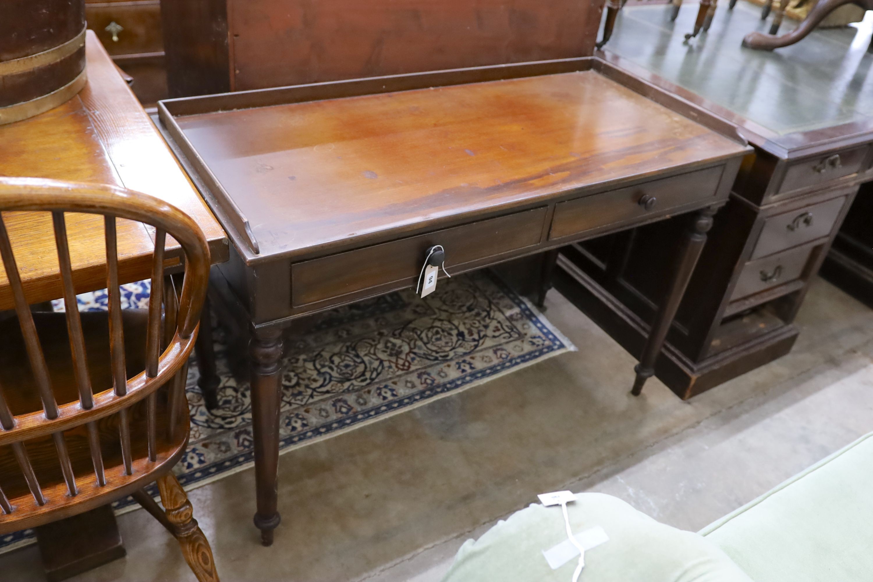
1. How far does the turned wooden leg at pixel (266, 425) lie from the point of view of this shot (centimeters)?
196 cm.
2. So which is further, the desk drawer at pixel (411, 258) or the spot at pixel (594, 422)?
The spot at pixel (594, 422).
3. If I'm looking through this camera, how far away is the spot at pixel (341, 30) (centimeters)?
218 cm.
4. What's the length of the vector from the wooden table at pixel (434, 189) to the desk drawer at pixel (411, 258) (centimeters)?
15 cm.
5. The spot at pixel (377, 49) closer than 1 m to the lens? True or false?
False.
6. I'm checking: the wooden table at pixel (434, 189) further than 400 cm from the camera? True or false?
False.
